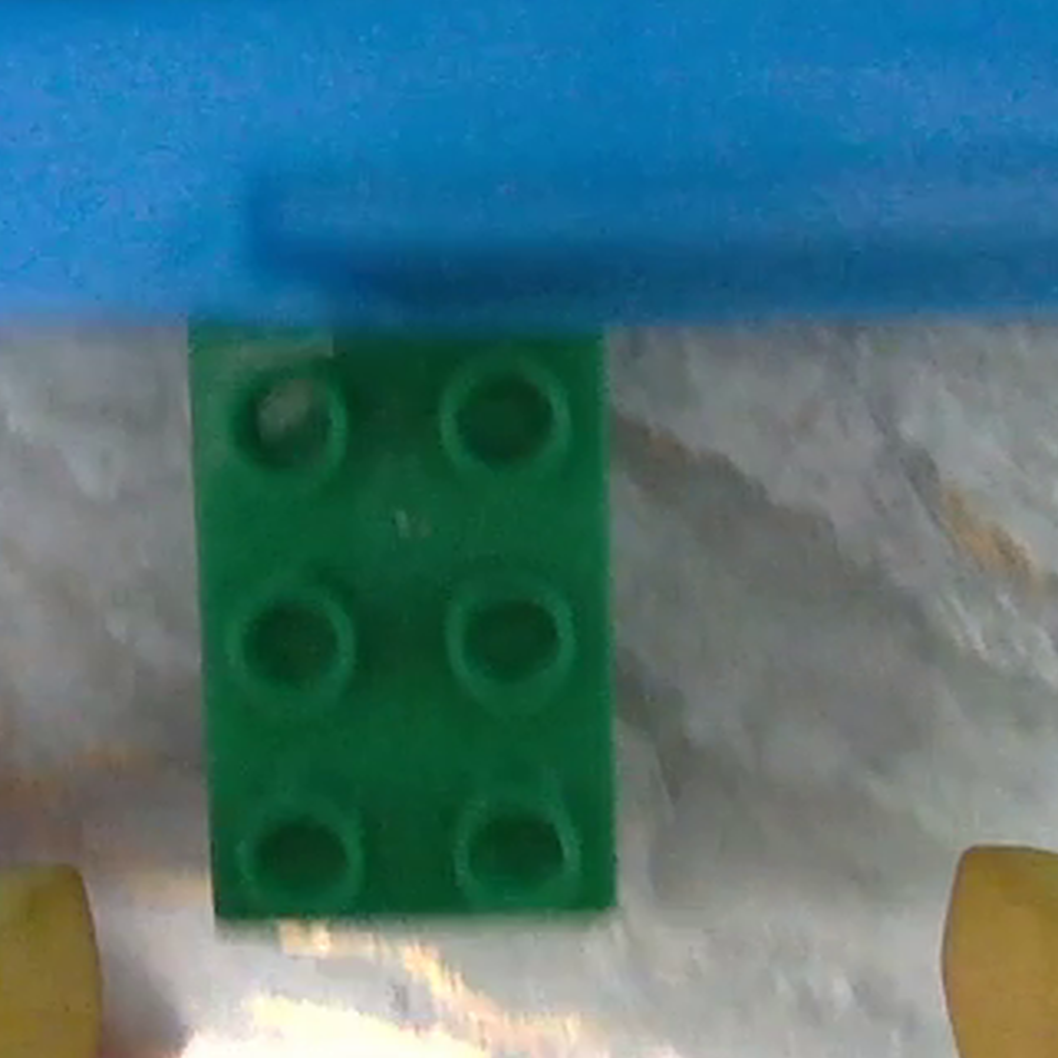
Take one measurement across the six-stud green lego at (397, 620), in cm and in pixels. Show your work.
True size ≈ 3.0 cm
Opposite edges: (203, 624), (612, 616)
Size in the image = √((612 - 203)² + (624 - 616)²) = 409 px
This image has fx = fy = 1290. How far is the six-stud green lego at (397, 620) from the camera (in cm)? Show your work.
Depth = focal length × true size / size in the image = 1290 × 3.0 / 409 = 9.5 cm
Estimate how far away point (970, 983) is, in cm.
9.0
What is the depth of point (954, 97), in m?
0.061
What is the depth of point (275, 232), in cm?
6.1
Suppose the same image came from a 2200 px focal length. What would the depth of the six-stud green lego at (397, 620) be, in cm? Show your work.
Depth = focal length × true size / size in the image = 2200 × 3.0 / 409 = 16.1 cm
